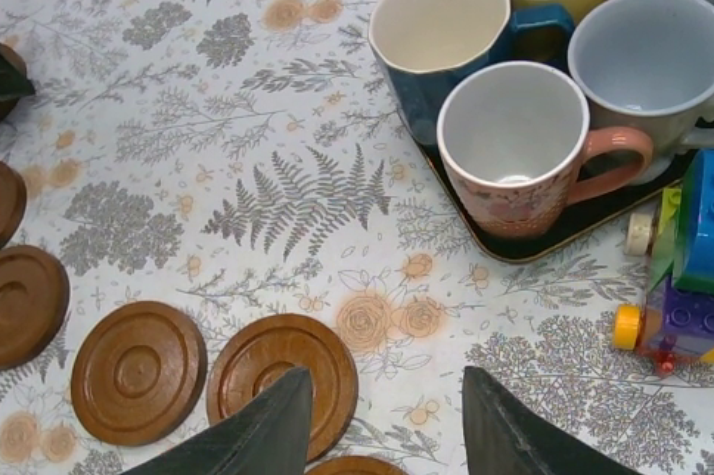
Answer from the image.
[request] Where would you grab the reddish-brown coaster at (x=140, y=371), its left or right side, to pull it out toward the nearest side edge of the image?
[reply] left
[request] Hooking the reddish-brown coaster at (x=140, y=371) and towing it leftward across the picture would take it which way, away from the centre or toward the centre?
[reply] away from the centre
